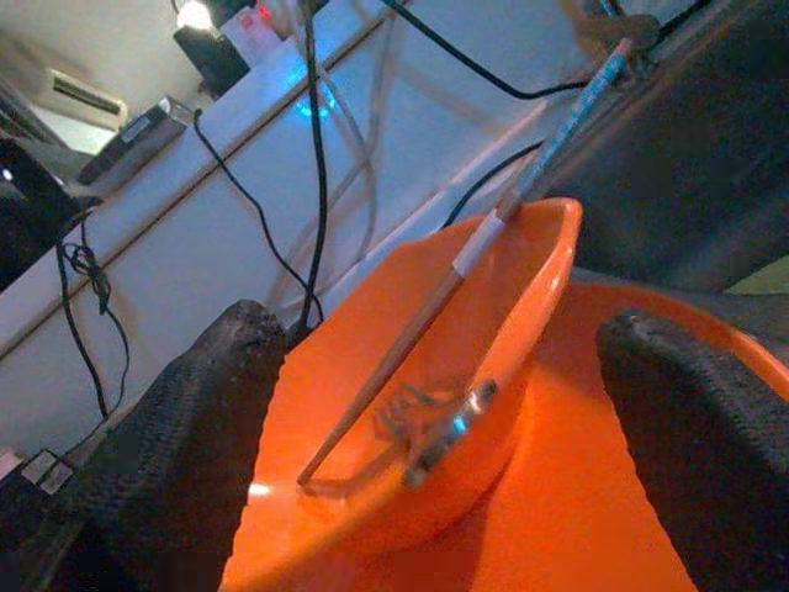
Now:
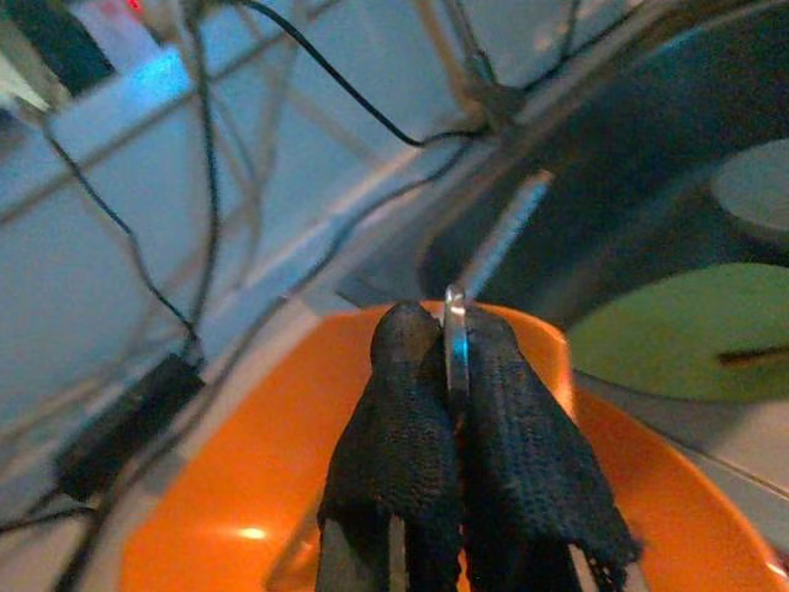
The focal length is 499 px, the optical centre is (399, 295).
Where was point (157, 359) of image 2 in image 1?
[289, 325]
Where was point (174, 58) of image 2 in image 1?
[293, 51]
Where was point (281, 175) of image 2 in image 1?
[395, 150]
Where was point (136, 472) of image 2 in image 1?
hidden
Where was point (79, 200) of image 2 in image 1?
[222, 184]
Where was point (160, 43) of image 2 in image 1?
[284, 40]
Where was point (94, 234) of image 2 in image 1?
[234, 214]
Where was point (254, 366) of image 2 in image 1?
hidden
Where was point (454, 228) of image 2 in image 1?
[571, 183]
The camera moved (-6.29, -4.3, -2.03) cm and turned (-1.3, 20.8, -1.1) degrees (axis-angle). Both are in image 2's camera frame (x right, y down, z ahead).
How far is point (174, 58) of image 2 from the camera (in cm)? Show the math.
In image 1: (293, 51)
Lens distortion: small
Without the rotation = (293, 51) rotated by (1.3, -20.8, 1.1) degrees = (81, -9)
Shift in x = 81 − 174 = -93 px
Pixels from centre = 81 − 399 = -318 px
Depth = (focal length × move right − pixels from centre × move ahead) / shift = (499 × (-6.29) − (-318) × (-2.03)) / (-93) = (-3138.71 − 645.54) / (-93) = -3784.25 / (-93) = 40.7 cm
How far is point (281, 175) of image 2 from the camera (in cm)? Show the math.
In image 1: (395, 150)
Lens distortion: small
Without the rotation = (395, 150) rotated by (1.3, -20.8, 1.1) degrees = (207, 125)
Shift in x = 207 − 281 = -74 px
Pixels from centre = 207 − 399 = -192 px
Depth = (focal length × move right − pixels from centre × move ahead) / shift = (499 × (-6.29) − (-192) × (-2.03)) / (-74) = (-3138.71 − 389.76) / (-74) = -3528.47 / (-74) = 47.7 cm
